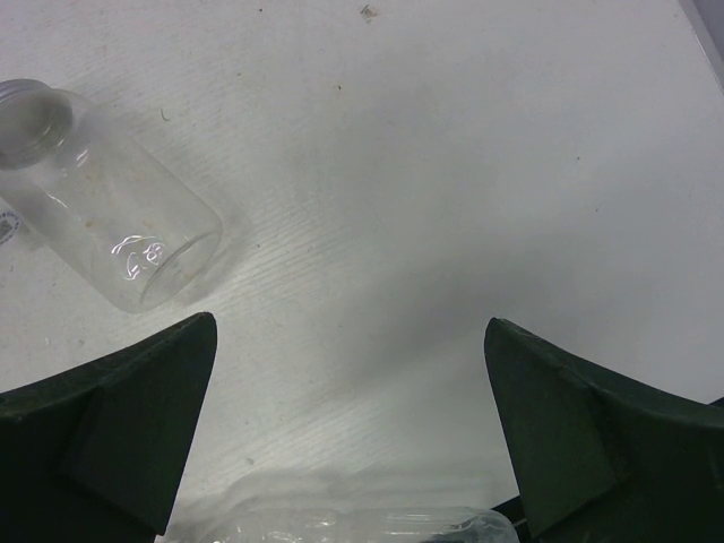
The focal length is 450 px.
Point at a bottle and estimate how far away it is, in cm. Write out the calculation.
Pixel: (114, 214)
Edges: (43, 240), (132, 141)
Span in the image = sqrt((132 - 43)^2 + (240 - 141)^2) = 133 px
Physical span: about 7.9 cm
Distance from the camera = focal length * physical span / span in the image = 450 * 7.9 / 133 = 26.7 cm
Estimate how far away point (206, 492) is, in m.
0.275
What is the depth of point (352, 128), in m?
0.276
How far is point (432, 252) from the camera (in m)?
0.275
